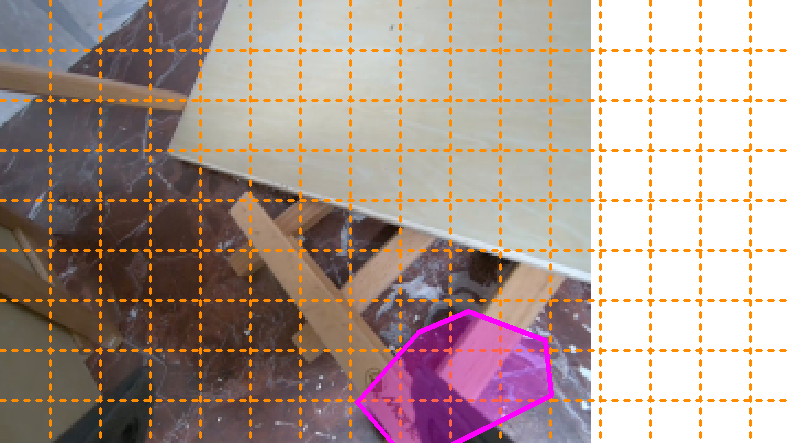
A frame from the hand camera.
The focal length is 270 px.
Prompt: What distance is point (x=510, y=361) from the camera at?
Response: Roughly 16.7cm.

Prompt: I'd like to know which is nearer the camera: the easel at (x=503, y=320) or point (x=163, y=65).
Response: The easel at (x=503, y=320).

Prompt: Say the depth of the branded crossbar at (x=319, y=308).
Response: Roughly 15.9cm.

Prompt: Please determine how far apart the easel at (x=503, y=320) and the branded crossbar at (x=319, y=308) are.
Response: Roughly 9.7cm.

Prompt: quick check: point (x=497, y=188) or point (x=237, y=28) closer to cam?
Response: Point (x=497, y=188).

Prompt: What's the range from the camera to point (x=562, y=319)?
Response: Roughly 16.5cm.

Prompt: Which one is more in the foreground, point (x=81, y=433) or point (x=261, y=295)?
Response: Point (x=81, y=433).

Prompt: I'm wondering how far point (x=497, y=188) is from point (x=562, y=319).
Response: Roughly 8.7cm.

